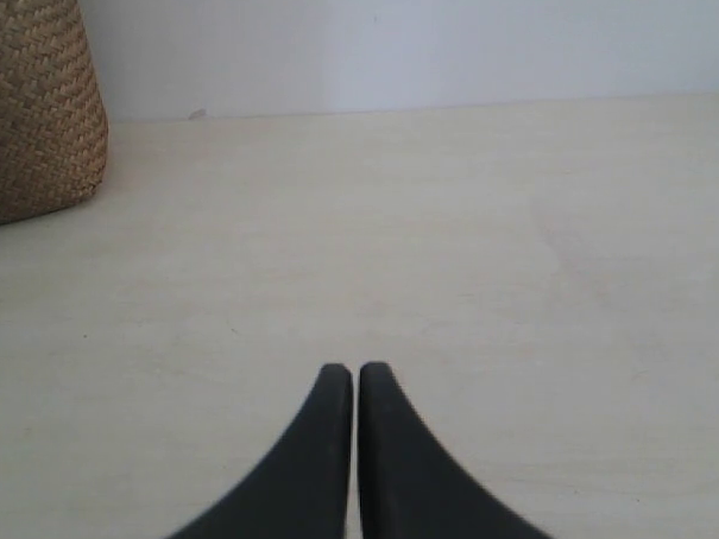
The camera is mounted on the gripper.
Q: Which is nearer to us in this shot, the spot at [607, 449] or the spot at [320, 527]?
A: the spot at [320, 527]
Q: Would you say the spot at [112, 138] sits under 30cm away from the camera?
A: no
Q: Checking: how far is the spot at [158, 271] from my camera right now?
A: 44.7cm
